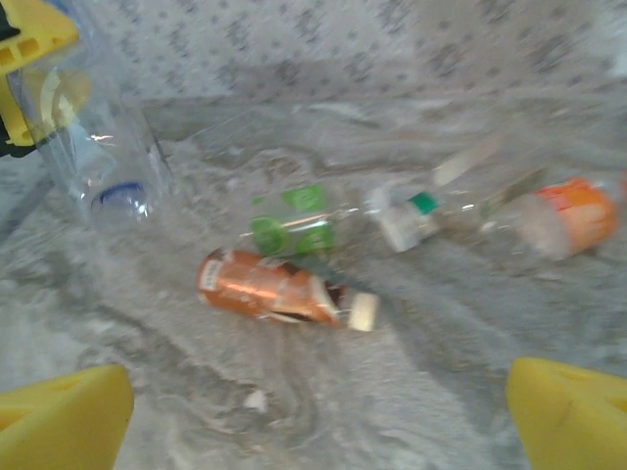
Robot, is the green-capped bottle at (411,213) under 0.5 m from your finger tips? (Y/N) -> Y
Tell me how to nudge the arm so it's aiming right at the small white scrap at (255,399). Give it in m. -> left 0.052 and down 0.200
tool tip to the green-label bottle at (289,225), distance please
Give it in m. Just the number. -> 0.282
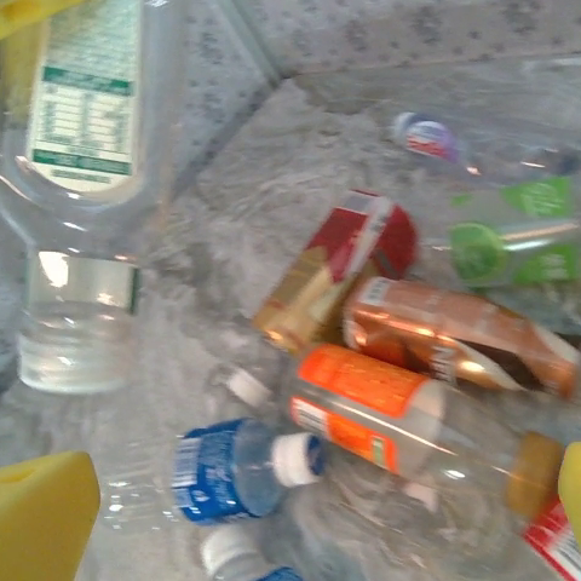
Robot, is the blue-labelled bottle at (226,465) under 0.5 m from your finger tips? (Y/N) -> Y
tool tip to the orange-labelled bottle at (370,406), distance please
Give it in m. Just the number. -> 0.171
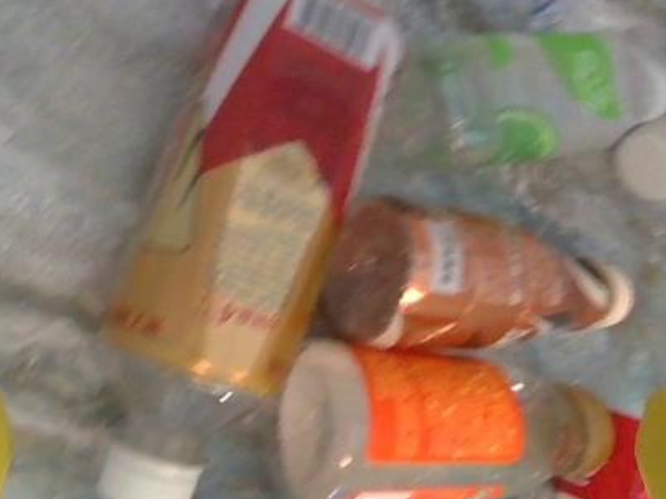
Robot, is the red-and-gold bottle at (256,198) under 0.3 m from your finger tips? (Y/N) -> Y
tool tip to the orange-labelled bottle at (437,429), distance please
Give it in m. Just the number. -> 0.150
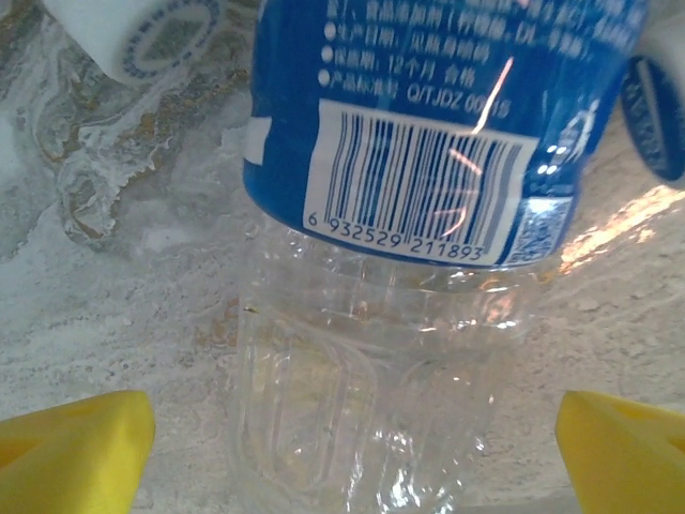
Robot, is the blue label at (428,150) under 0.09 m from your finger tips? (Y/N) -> Y
